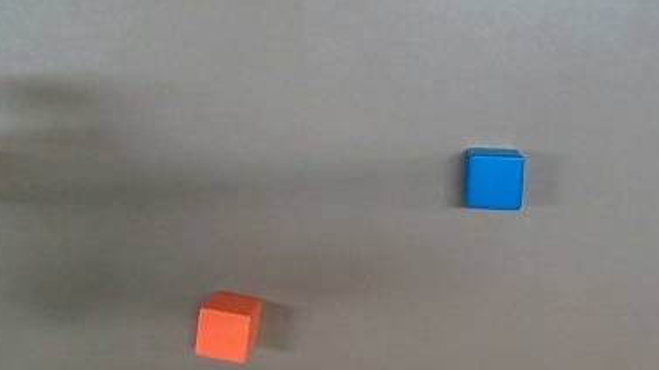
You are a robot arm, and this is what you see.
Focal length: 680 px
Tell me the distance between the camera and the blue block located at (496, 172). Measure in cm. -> 60.5 cm
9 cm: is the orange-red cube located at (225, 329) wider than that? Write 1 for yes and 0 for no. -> 0
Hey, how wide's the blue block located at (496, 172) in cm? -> 5.1 cm
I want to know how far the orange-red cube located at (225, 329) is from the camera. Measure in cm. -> 64.8 cm
